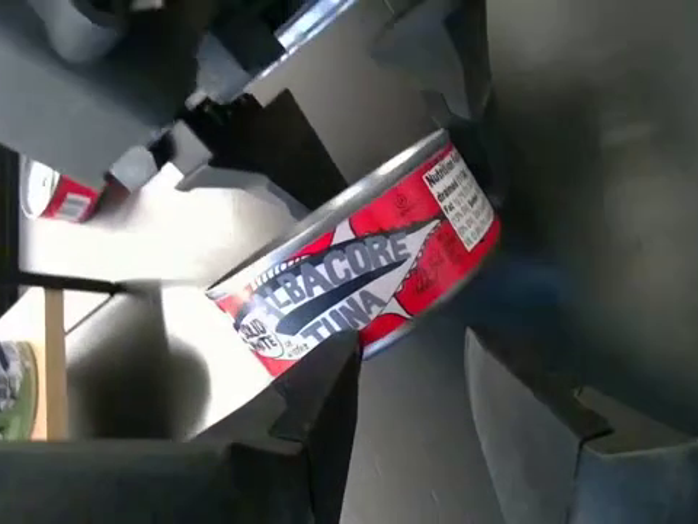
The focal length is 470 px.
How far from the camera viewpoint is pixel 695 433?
121mm

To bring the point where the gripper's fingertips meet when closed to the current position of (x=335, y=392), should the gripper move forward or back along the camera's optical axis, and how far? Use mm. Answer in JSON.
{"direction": "back", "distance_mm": 37}

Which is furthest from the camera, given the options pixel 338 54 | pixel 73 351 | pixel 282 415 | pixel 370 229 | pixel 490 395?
pixel 73 351

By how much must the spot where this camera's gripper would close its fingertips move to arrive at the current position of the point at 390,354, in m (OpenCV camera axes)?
(0.001, 0.017, 0.079)

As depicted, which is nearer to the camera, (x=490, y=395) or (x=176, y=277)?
(x=490, y=395)

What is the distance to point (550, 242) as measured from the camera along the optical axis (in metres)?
0.153

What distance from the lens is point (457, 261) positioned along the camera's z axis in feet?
0.384

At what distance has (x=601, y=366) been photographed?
5.44 inches

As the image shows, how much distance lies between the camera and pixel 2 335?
34.2 centimetres

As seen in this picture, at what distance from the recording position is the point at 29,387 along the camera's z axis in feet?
0.943

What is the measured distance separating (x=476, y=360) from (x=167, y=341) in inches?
9.42

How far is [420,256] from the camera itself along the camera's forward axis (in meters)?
0.114

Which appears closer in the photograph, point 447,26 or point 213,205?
point 447,26

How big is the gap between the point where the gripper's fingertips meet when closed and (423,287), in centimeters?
1.5

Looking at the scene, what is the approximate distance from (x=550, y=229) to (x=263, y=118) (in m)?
0.118

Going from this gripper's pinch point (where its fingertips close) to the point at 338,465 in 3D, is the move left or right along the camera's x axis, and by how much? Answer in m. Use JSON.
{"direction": "left", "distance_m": 0.018}

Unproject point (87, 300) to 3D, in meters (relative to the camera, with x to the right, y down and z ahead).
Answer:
(-0.197, 0.029, 0.365)

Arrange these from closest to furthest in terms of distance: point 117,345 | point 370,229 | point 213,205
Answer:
point 370,229 < point 213,205 < point 117,345

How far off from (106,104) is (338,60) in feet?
0.498

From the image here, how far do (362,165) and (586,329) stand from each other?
0.379 ft

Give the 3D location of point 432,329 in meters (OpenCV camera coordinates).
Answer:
(0.032, 0.026, 0.177)

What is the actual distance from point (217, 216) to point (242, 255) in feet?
0.115

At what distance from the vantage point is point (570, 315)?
0.479 feet

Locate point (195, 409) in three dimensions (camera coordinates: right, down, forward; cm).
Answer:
(-8.4, 8.2, 26.3)

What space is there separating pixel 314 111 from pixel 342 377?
0.607 feet

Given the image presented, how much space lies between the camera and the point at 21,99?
0.103m

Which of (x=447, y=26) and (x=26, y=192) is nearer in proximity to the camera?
(x=447, y=26)
